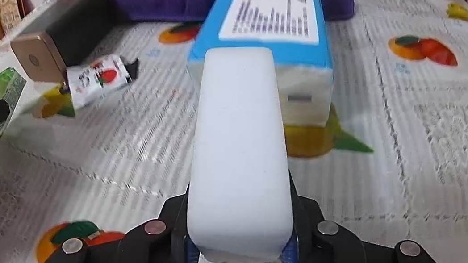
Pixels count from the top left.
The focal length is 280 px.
1. From the camera, how far is the blue tissue pack? Tell me briefly.
The depth is 19.6 centimetres.
2. How much jaw opening does the white sponge block require? Tell me briefly.
Roughly 3.3 centimetres.
3. Estimate how far the blue tissue pack @ [261, 8] lies from the white sponge block @ [239, 218] in the physical scene. Tell me briefly.
Approximately 15.9 centimetres.
4. The white sponge block is how far from the camera? Tell me briefly.
That's 7.9 centimetres.
